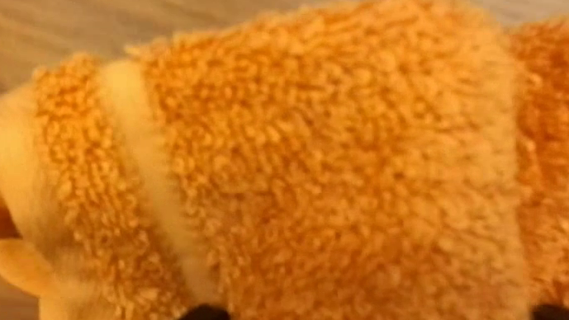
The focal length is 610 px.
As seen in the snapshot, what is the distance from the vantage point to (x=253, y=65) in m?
0.124

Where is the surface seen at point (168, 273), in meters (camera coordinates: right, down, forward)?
(-0.025, 0.025, 0.128)

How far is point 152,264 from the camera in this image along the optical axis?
12.8cm

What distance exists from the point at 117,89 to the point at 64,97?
0.039ft

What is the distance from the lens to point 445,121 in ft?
0.392

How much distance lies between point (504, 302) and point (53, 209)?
0.310 ft

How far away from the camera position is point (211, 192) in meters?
0.124

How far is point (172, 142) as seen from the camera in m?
0.125

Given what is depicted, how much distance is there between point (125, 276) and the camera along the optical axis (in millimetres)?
128

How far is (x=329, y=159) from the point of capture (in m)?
0.122

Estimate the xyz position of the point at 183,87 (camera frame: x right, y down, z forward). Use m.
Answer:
(-0.021, -0.015, 0.125)

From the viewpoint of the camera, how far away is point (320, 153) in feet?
0.401

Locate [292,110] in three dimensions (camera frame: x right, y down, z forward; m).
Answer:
(0.001, -0.010, 0.123)

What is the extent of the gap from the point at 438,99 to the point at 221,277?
0.056 metres

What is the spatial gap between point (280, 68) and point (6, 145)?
0.060 m

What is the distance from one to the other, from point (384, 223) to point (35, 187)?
0.073m

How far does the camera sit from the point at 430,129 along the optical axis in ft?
0.391
